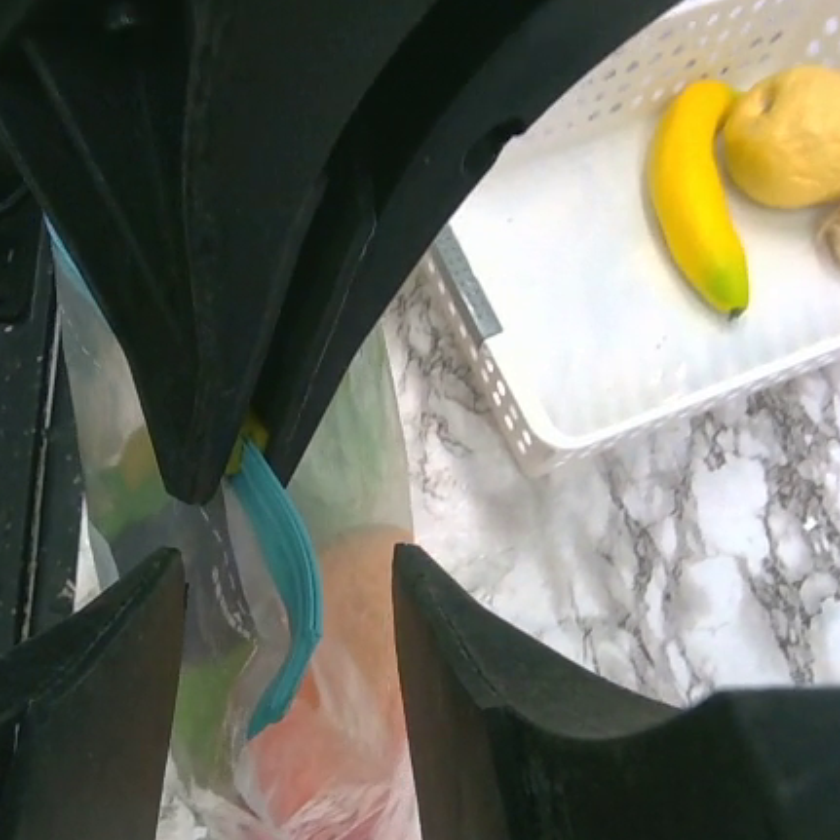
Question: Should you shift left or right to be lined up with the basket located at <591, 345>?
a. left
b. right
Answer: b

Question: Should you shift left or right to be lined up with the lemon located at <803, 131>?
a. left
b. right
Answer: b

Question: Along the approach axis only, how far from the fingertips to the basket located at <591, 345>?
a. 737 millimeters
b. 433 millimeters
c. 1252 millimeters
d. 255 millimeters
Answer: d

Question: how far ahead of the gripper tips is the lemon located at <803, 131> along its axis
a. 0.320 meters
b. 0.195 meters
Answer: a

